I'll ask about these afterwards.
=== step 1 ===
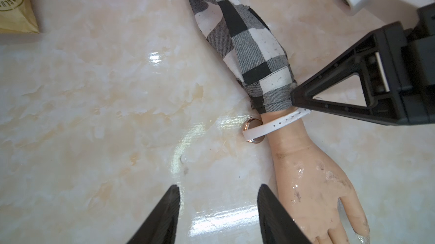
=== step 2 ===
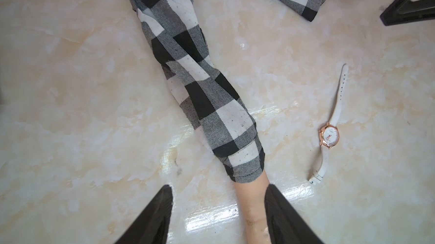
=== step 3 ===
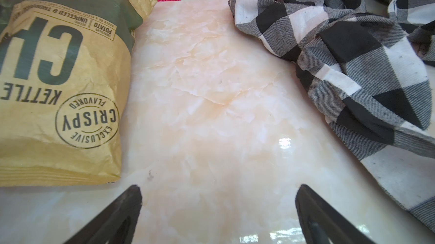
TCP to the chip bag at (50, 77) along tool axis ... 6.7 cm
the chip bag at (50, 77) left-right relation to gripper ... left
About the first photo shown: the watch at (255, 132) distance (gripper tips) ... 10.3 cm
